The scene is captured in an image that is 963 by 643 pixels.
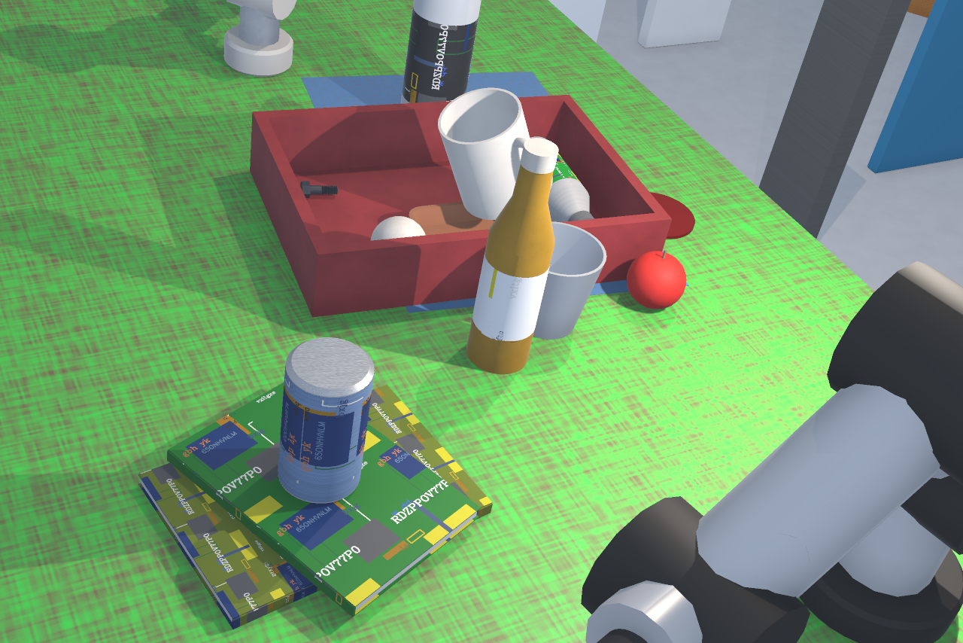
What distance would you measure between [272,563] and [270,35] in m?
0.799

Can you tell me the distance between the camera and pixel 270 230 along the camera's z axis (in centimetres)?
127.5

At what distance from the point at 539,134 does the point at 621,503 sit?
559 mm

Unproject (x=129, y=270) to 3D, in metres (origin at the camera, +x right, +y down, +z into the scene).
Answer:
(-0.342, -0.049, 1.187)

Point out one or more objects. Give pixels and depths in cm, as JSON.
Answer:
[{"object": "mug", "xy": [488, 159], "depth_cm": 122.4}, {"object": "book", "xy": [331, 534], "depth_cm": 93.9}]

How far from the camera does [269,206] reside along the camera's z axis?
1285 mm

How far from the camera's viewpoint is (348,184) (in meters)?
1.359

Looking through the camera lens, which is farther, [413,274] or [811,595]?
[413,274]

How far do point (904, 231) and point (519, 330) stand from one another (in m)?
2.273

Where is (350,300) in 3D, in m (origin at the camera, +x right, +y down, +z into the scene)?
(-0.126, -0.021, 1.178)

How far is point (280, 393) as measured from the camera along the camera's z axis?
105.2cm

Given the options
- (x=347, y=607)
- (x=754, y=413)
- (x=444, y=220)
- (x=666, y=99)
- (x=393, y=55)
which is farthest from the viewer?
(x=666, y=99)

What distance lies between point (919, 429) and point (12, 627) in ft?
2.078

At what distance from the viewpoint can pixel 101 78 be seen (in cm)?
145.9

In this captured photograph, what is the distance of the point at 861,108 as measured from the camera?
2726 millimetres

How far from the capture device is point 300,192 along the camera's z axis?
1.203 meters

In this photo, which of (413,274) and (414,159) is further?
(414,159)

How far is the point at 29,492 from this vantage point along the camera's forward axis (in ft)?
3.137
